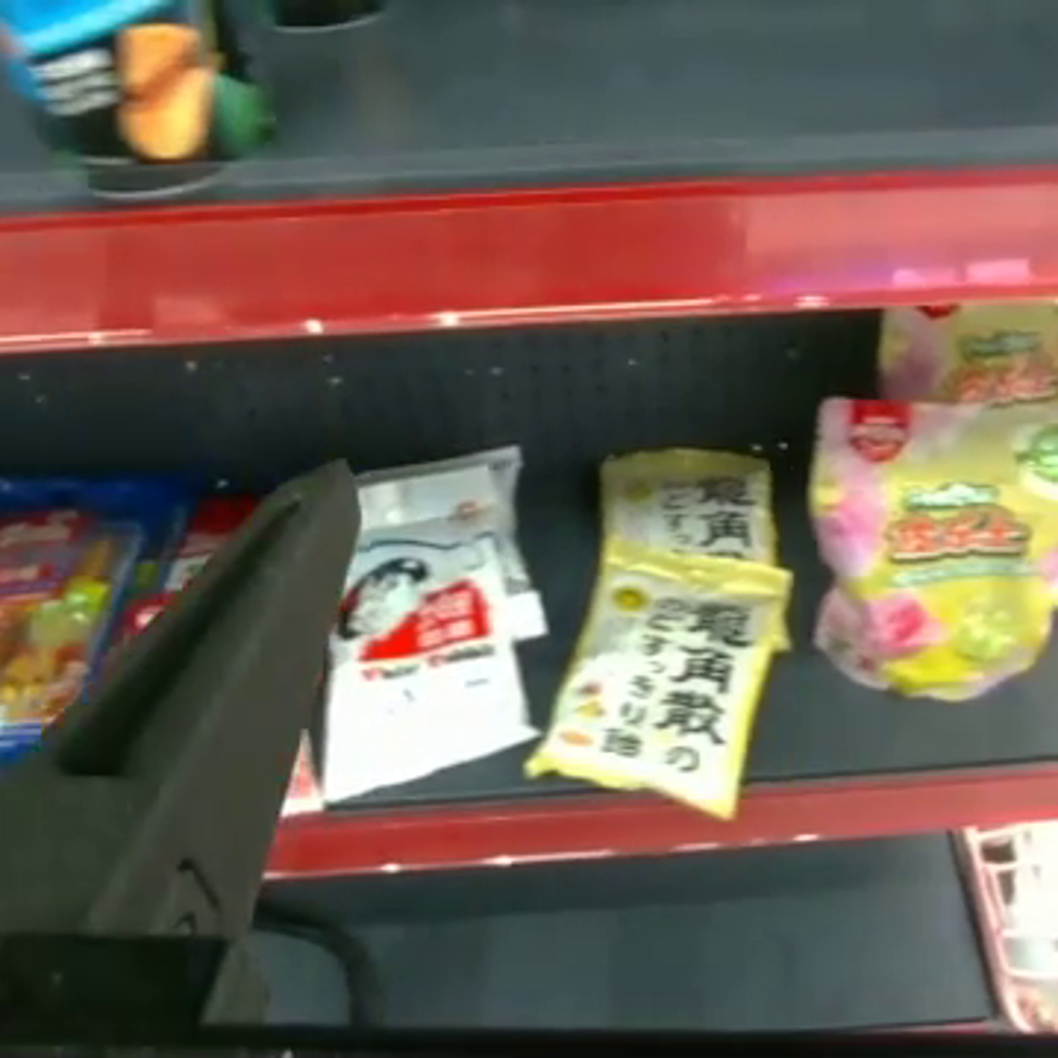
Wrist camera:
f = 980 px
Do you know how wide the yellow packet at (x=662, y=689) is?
125 millimetres
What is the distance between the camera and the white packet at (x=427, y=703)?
626 millimetres
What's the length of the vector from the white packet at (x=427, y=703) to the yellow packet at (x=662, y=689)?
152 millimetres
